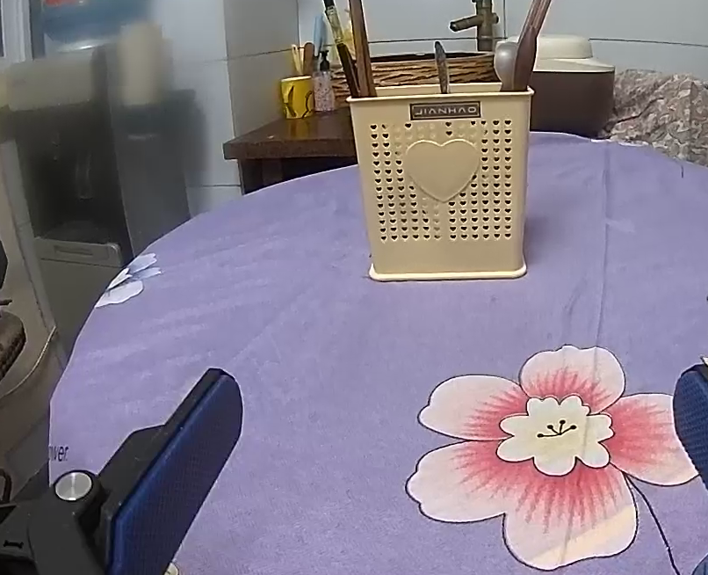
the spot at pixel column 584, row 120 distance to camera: 898 millimeters
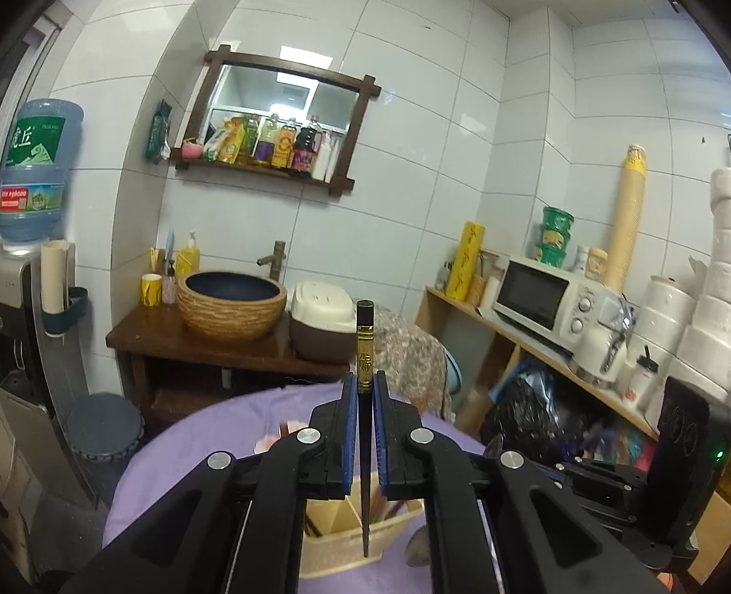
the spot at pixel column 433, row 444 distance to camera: 69 millimeters
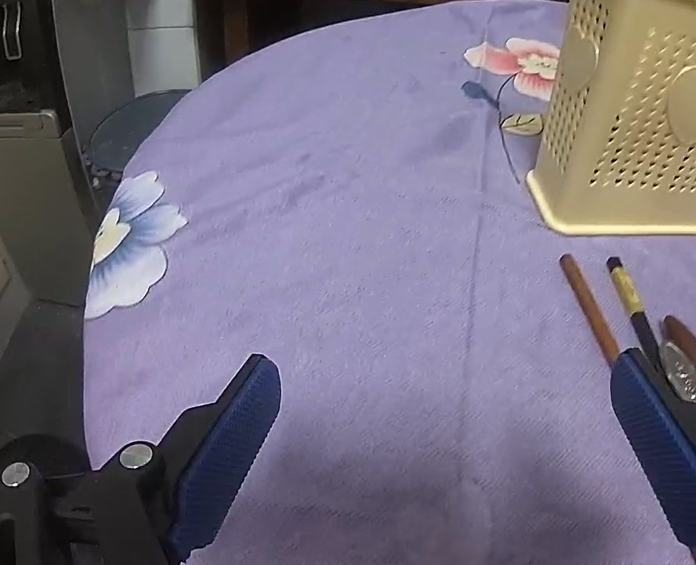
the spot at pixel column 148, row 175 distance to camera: 291 millimeters
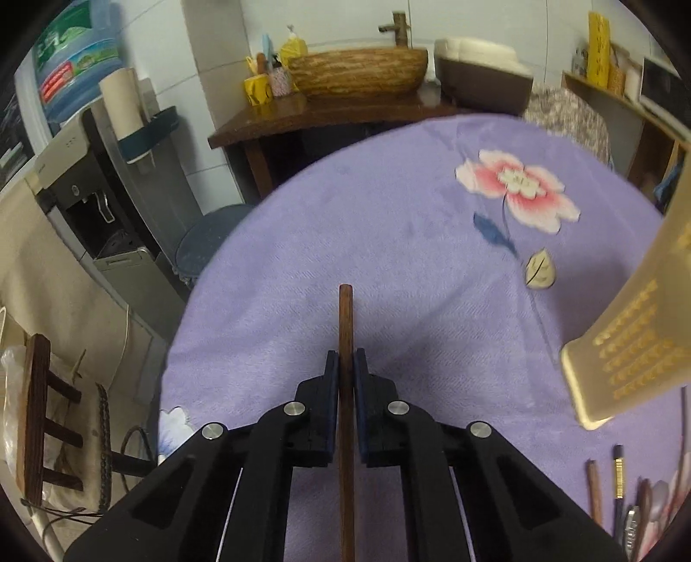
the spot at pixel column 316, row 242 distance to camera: 210 millimeters
